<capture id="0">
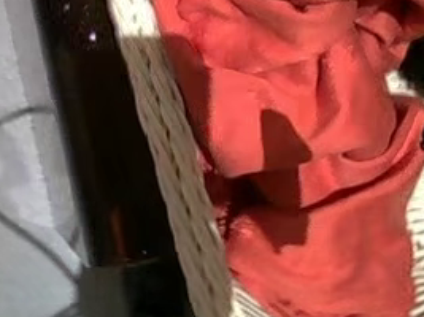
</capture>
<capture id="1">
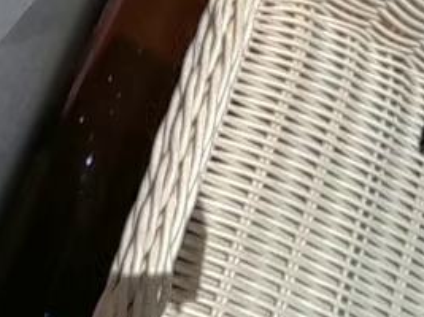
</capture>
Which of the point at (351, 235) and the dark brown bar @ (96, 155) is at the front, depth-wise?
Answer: I'd say the dark brown bar @ (96, 155).
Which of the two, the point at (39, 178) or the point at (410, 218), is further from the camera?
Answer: Looks like the point at (410, 218).
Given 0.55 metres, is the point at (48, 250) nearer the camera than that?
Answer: yes
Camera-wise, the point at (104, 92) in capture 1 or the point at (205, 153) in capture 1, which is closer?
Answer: The point at (205, 153) in capture 1.
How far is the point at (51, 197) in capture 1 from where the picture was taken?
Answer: 0.227 metres.
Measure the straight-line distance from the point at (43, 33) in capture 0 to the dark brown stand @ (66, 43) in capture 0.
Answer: Approximately 0.019 metres.
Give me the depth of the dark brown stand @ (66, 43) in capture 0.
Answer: Close to 0.287 metres.
